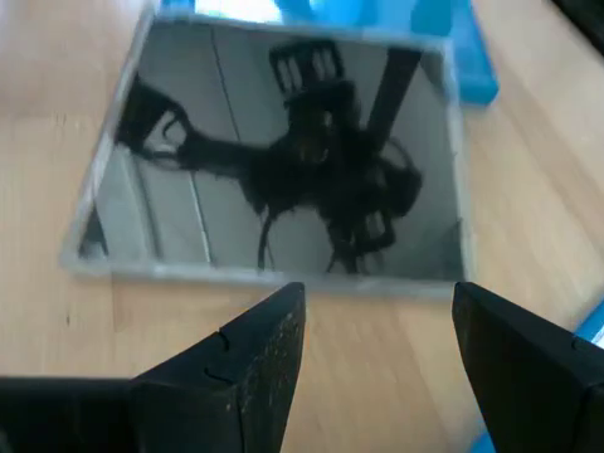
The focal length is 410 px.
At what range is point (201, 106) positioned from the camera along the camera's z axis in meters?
0.187

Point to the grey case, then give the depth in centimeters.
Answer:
(281, 165), 17.3 centimeters

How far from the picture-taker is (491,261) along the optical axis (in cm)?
15.9

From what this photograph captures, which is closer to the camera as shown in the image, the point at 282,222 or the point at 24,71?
the point at 282,222

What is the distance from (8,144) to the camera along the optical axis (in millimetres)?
174

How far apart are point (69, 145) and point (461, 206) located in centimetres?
16.7

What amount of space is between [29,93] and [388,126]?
0.531ft

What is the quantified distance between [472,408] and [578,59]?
0.228 metres

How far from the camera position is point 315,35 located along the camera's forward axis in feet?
0.695

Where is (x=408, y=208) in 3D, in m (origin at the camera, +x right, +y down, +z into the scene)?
(0.044, -0.008, 0.167)

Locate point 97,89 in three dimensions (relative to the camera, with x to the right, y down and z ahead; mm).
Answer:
(-93, -63, 194)

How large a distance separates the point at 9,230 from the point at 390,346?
142 mm

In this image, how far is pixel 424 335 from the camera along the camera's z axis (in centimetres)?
14.1

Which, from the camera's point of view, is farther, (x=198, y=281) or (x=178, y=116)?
(x=178, y=116)

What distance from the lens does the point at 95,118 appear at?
0.184 meters

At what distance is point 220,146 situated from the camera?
0.176 metres

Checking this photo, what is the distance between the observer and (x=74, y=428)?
1.48 inches

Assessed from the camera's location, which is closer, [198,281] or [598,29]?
[198,281]
